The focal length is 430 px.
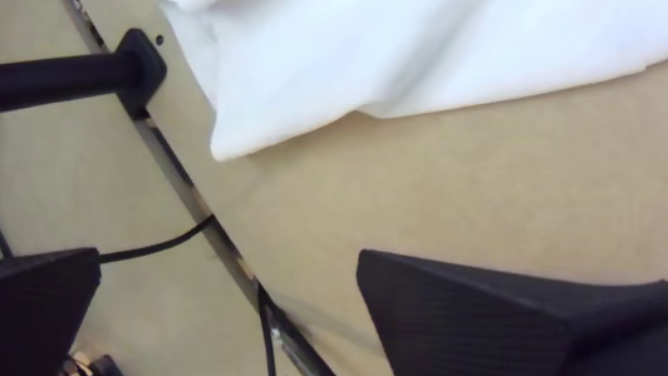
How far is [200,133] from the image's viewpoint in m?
0.257

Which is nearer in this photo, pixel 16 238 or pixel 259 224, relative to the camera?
pixel 259 224

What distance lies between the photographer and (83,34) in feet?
0.942

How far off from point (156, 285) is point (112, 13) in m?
0.220

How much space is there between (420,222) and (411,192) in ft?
0.052

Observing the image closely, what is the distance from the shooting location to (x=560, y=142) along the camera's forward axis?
174mm

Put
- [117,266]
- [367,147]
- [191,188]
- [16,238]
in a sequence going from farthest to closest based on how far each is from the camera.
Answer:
1. [16,238]
2. [117,266]
3. [191,188]
4. [367,147]

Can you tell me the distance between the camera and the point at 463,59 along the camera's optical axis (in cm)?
18.2

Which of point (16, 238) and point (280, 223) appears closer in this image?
point (280, 223)

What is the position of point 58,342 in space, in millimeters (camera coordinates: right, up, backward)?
(-55, -35, -73)

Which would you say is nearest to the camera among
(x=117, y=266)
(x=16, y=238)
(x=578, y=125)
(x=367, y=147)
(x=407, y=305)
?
(x=407, y=305)

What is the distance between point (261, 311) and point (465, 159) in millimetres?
159

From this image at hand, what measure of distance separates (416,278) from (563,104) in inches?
5.08

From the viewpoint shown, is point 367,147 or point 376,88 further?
point 367,147

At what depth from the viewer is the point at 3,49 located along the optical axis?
35.2 centimetres

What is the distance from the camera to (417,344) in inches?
3.40

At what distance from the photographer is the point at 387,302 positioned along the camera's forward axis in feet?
0.326

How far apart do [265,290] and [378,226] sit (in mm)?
92

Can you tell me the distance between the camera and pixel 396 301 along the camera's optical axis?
0.312 ft

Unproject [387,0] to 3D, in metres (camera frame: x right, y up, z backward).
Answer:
(0.025, 0.077, -0.169)

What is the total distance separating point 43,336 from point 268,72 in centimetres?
16.3

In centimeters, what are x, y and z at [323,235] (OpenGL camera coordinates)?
(-0.6, -2.6, -23.9)

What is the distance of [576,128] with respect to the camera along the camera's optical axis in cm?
16.9
